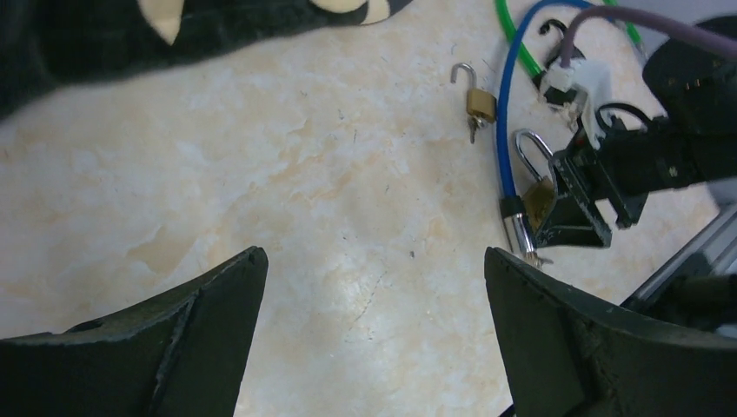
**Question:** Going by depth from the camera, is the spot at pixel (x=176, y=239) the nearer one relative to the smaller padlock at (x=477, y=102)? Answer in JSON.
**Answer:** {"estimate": true}

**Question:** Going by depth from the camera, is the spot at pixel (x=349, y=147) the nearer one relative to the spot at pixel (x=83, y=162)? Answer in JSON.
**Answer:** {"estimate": false}

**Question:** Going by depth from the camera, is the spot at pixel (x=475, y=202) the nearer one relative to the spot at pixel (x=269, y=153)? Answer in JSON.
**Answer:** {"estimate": false}

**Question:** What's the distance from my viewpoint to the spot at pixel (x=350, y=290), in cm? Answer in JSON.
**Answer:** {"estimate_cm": 31.0}

